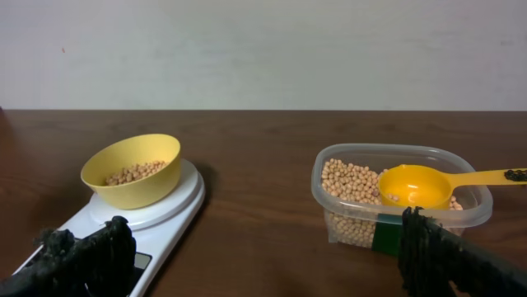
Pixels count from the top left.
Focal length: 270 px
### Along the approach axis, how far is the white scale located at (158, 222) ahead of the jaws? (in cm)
about 17 cm

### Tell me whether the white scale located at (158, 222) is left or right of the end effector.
left

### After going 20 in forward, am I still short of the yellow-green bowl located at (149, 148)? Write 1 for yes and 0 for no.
0

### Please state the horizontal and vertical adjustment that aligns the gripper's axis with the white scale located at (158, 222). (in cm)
left 12 cm; down 14 cm

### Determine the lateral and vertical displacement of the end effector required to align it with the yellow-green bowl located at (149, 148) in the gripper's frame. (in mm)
left 162 mm; down 89 mm

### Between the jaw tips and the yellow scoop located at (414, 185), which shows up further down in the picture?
the jaw tips

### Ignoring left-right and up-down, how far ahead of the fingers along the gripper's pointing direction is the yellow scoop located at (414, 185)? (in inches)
about 7 in

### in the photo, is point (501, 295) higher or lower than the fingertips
lower

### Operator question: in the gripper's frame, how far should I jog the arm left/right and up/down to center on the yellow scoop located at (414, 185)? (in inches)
right 7 in; down 3 in

